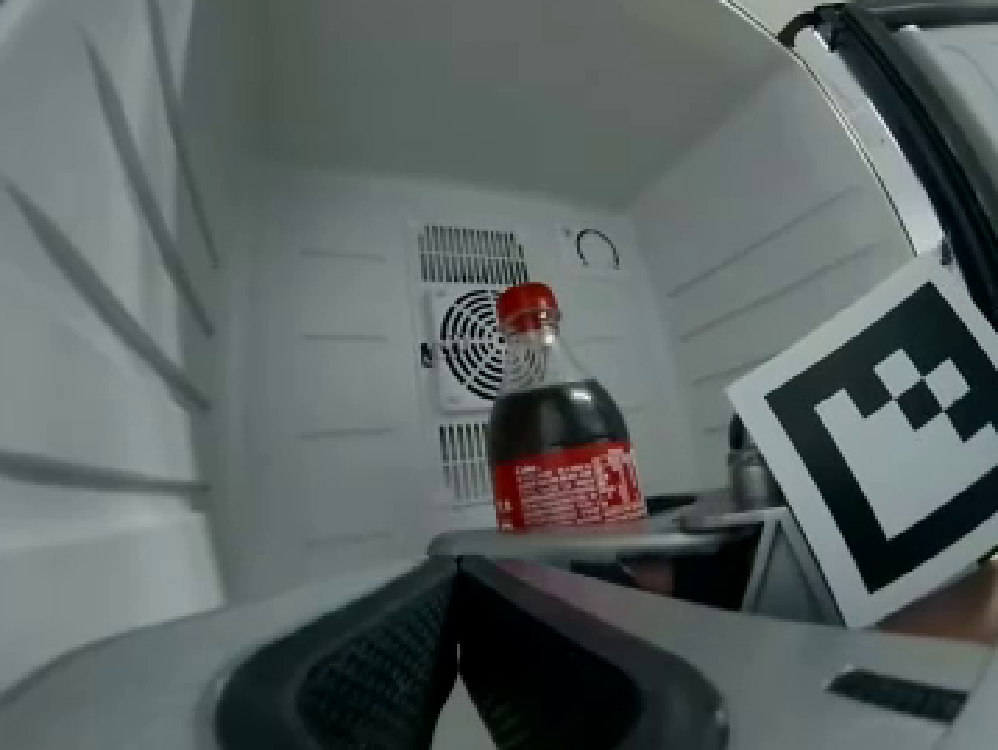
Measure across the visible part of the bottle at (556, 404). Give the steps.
Physical size ~ 4.9 cm
Endpoints: (492, 413), (611, 398)
Size in the image = sqrt((611 - 492)**2 + (413 - 398)**2) = 120 px
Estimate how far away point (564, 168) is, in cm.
31.9
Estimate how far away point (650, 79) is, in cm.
23.7
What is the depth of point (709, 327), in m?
0.31
